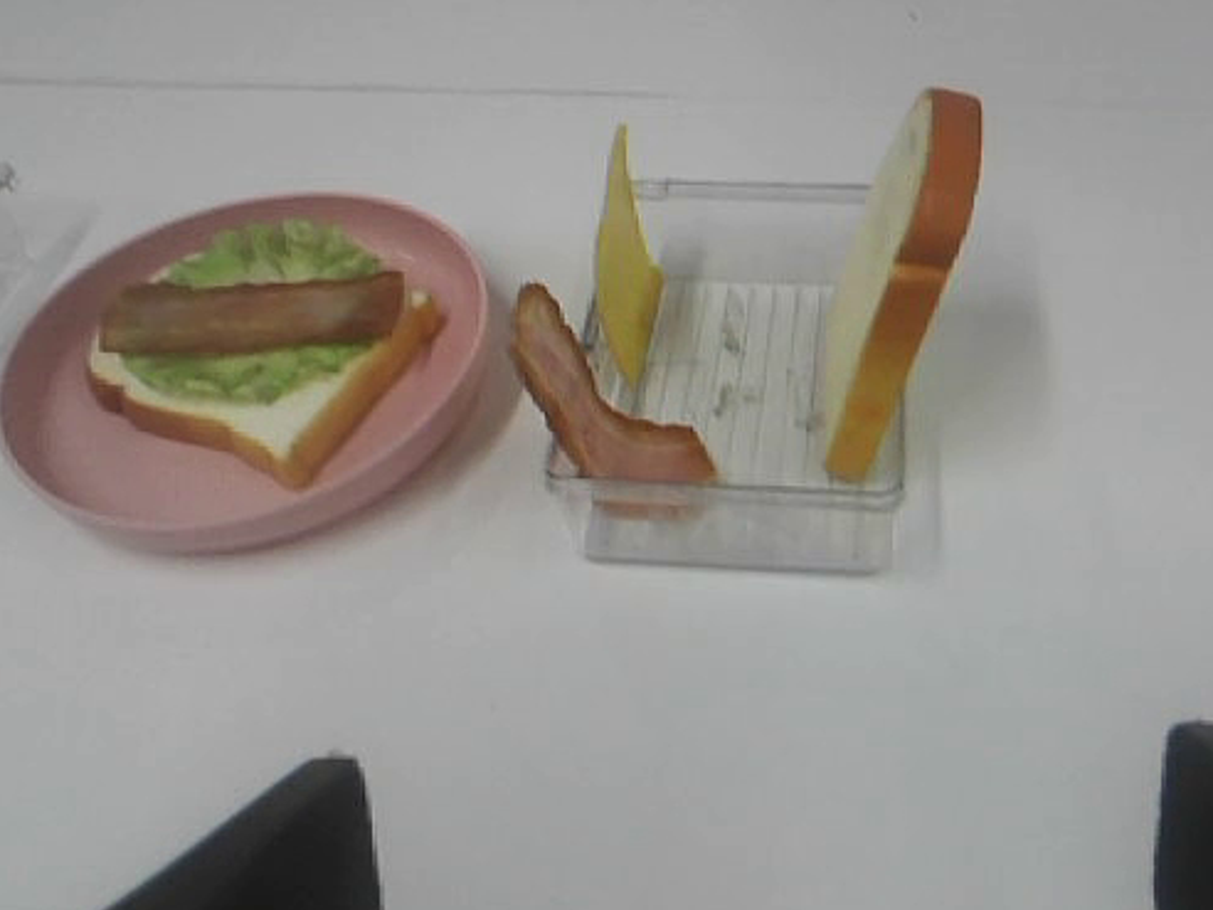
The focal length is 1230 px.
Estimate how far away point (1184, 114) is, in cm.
66.8
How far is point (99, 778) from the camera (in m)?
0.431
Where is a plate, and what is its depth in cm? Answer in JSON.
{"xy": [159, 494], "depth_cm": 51.1}
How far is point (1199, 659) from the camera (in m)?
0.443
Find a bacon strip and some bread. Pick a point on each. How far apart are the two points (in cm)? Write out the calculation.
Bacon strip: pixel (151, 316), depth ≈ 53.8 cm
Bread: pixel (925, 186), depth ≈ 41.7 cm
Gap across the image ≈ 31.9 cm
Depth gap = 53.8 - 41.7 = 12.1 cm
Straight-line distance = √(gap across the image² + depth gap²) = √(31.9² + 12.1²) = 34.1 cm
